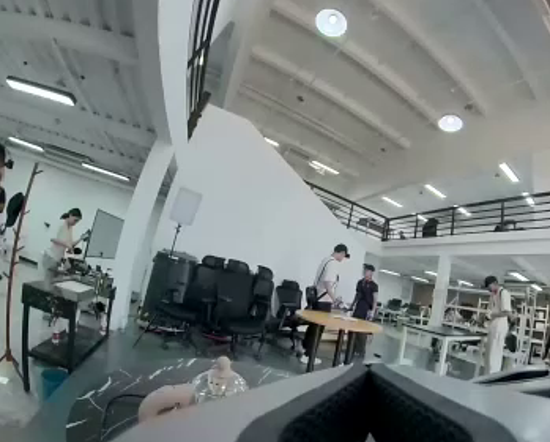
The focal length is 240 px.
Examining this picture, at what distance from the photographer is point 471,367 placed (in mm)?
2861

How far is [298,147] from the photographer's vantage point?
8.615 metres

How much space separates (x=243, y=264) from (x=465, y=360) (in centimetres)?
454.3

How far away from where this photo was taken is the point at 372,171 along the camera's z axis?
8641 millimetres

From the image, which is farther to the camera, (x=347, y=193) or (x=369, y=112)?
(x=347, y=193)

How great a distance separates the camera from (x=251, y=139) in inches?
181.52

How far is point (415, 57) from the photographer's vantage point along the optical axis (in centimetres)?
428.4

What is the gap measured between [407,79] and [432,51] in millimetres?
1239

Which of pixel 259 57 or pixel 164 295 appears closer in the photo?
pixel 164 295

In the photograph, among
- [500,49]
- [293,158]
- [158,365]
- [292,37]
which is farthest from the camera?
[293,158]

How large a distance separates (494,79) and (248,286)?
6.566 meters

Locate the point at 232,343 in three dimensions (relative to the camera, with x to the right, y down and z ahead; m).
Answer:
(-0.567, 1.397, 2.699)

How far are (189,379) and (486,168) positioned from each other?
24.913 ft

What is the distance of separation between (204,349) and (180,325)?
0.457 meters

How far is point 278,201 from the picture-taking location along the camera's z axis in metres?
4.609

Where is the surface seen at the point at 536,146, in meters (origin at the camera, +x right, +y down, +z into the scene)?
(6.010, -2.168, 3.388)

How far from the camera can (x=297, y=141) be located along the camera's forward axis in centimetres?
857.8

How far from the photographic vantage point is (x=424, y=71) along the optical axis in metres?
4.468

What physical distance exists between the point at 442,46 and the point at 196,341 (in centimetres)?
678.5

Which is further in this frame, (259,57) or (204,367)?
(259,57)

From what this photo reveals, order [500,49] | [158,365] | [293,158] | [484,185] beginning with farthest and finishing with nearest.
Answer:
[293,158] → [484,185] → [500,49] → [158,365]

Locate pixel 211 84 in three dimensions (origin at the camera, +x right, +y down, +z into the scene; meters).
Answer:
(-1.825, -3.549, 6.272)

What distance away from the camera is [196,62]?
3.145m
